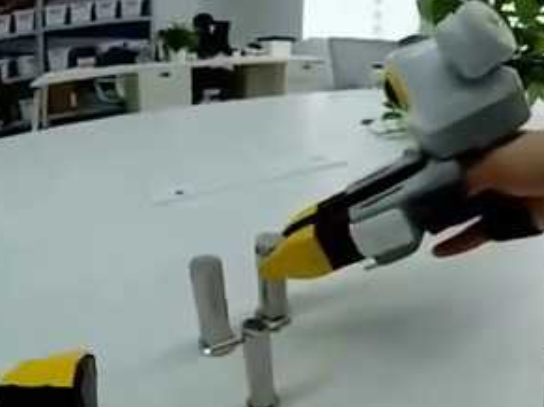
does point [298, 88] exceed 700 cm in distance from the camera no
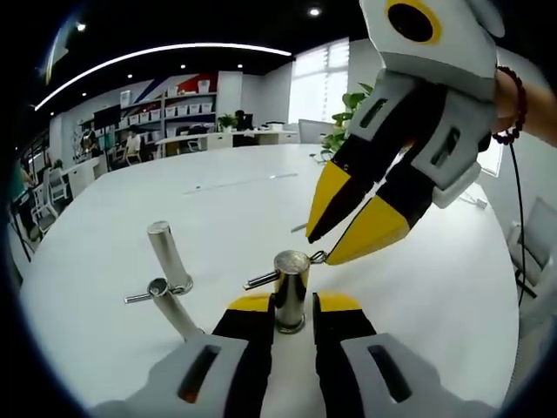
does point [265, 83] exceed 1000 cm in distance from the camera no
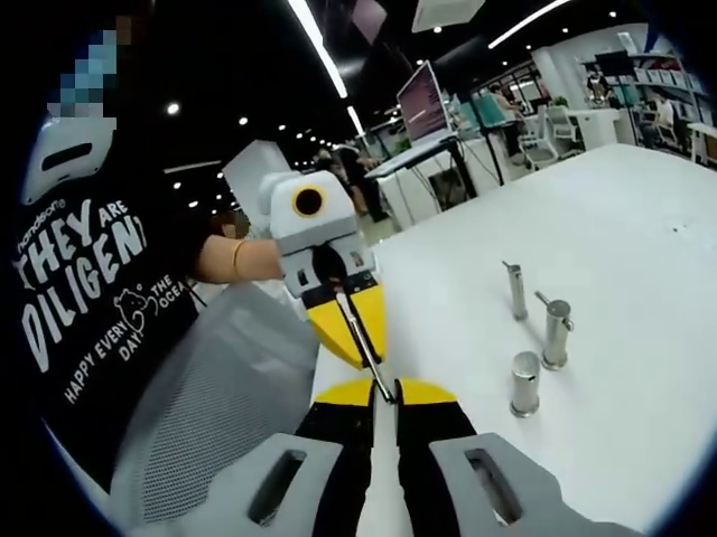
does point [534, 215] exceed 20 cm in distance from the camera yes
